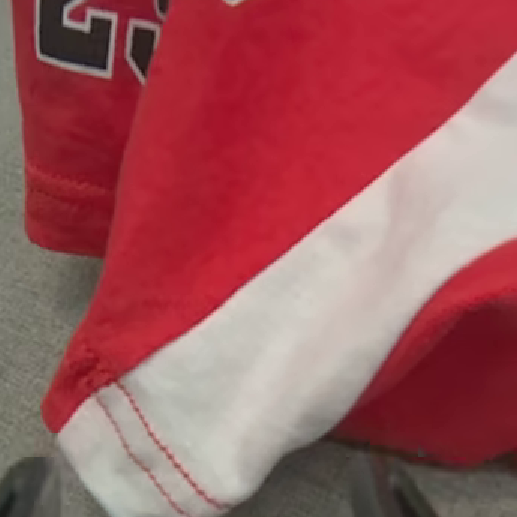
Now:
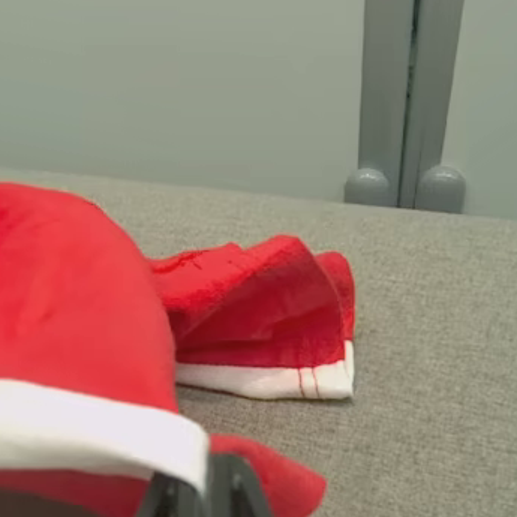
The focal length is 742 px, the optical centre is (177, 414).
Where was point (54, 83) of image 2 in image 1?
out of view
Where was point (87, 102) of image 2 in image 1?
out of view
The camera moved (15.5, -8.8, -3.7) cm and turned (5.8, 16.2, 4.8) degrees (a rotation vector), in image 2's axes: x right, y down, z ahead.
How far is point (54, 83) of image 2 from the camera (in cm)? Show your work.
Same point in image 1: out of view, so can't triangulate
Depth by eye ~ 66.4 cm
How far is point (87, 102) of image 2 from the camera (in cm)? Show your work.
Same point in image 1: out of view, so can't triangulate
Depth by eye ~ 66.6 cm
